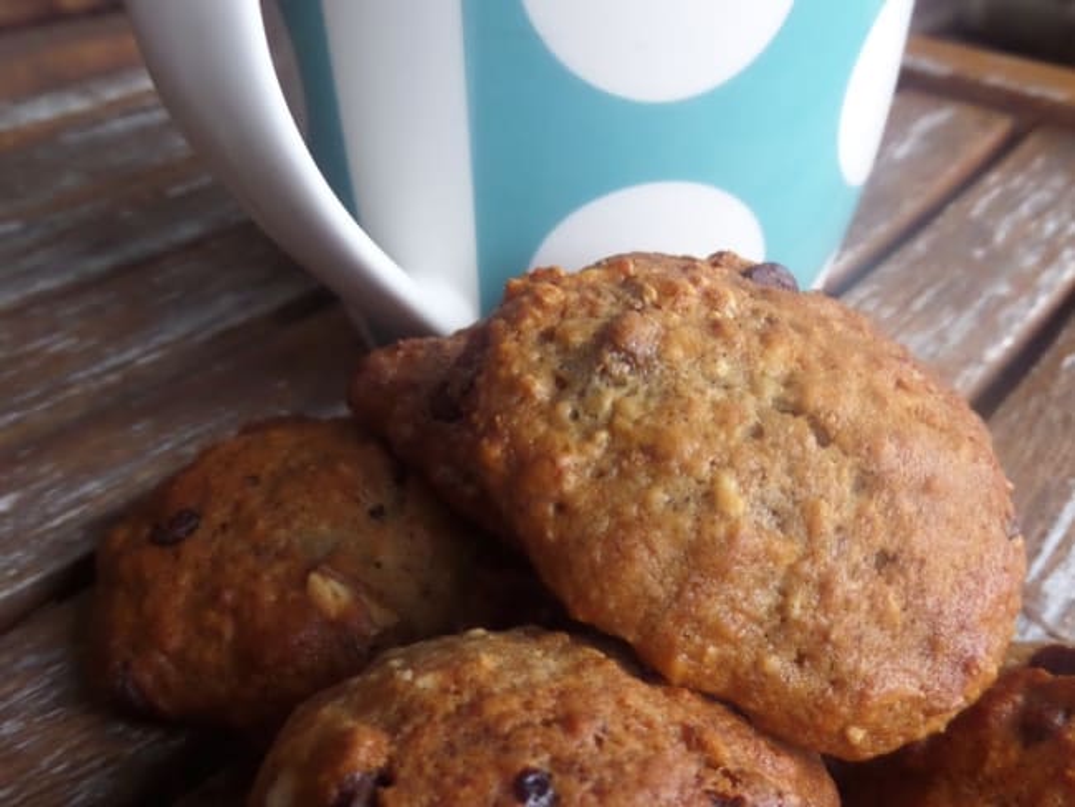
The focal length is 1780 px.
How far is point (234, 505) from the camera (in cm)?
20.9
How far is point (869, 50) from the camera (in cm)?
23.3
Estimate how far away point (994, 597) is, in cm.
19.2
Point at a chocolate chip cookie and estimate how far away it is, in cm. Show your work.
Position in the image: (740, 491)
Edges: (412, 343), (1003, 650)
Apparent size = √((1003 - 412)² + (650 - 343)²) = 666 px
True size ≈ 7.0 cm
Distance = focal length × true size / apparent size = 1780 × 7.0 / 666 = 18.7 cm
